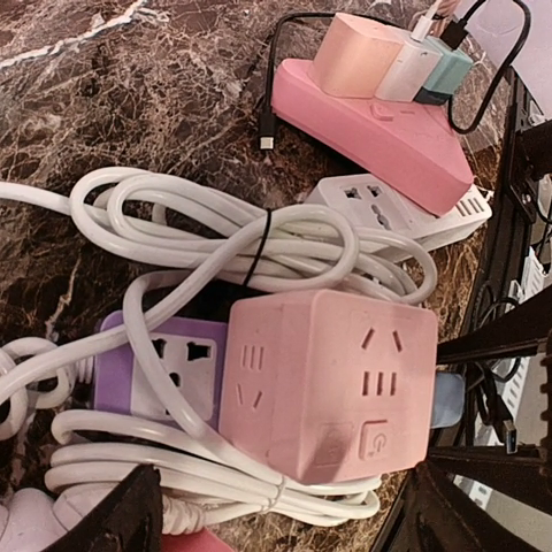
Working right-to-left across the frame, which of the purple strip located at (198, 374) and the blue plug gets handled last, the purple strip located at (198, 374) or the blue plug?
the purple strip
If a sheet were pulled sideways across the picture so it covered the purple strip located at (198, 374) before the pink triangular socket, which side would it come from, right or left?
left
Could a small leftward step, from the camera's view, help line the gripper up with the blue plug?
no
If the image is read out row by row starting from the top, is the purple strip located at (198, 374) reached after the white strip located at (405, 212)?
yes
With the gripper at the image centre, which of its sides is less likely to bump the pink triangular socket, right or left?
left
